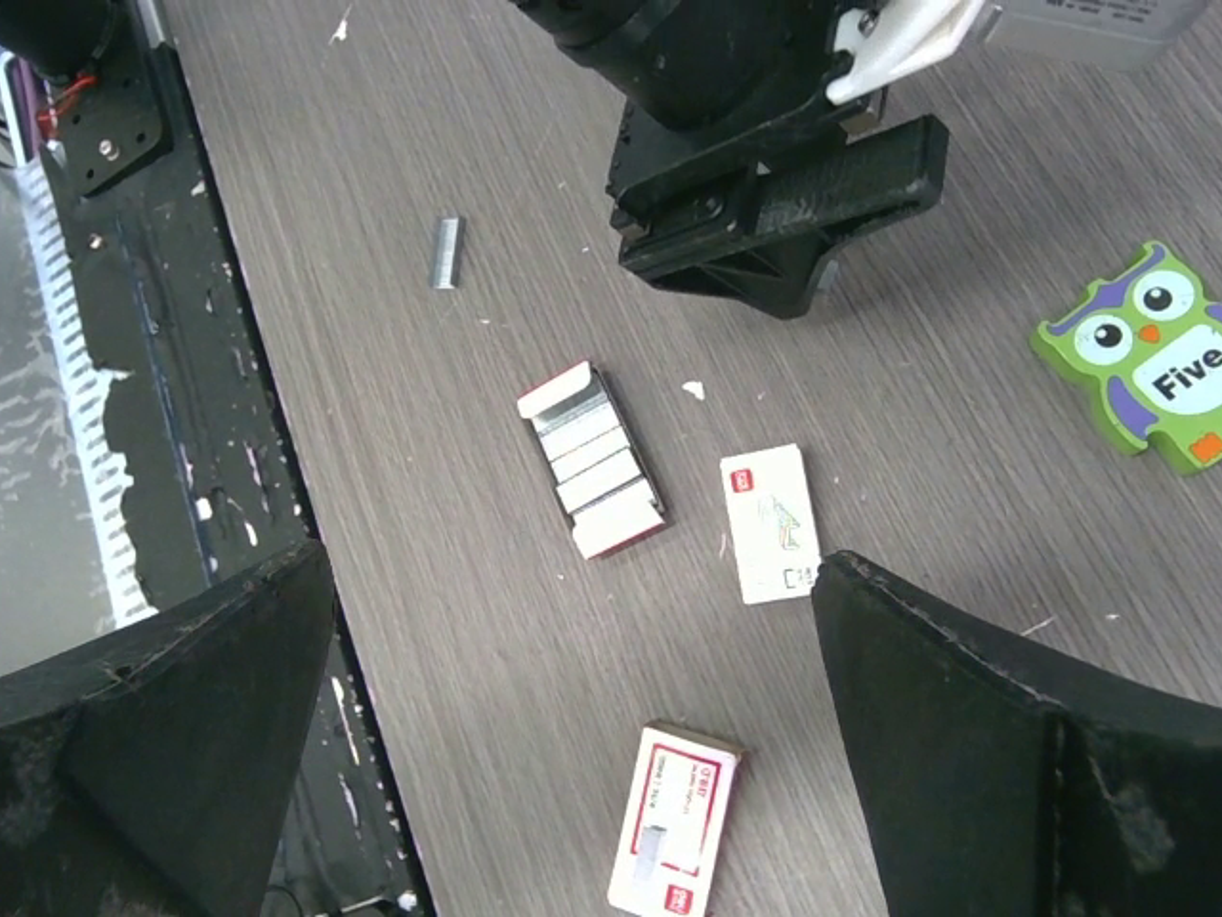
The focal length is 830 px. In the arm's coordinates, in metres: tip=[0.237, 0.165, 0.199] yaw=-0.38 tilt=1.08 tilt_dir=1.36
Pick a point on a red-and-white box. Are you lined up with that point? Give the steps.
Red-and-white box: pixel (684, 763)
Where the gripper would land if lowered straight down: (724, 595)
Gap right in the picture: about -0.015 m
Gap up in the picture: about -0.062 m
Picture right, in the arm's axes = (cos(yaw), sin(yaw)) = (cos(-0.38), sin(-0.38)) = (0.929, -0.371)
Picture up, in the arm's axes = (-sin(yaw), cos(yaw)) = (0.371, 0.929)
Move = gap right * picture right + gap up * picture up = -0.015 * (0.929, -0.371) + (-0.062) * (0.371, 0.929) = (-0.037, -0.052) m
Target = tip + move = (0.237, 0.165) + (-0.037, -0.052) = (0.200, 0.113) m
Distance to move = sqrt((-0.037)^2 + (-0.052)^2) = 0.064 m
Lined up (within 0.02 m)? 0.064 >= 0.02, so no
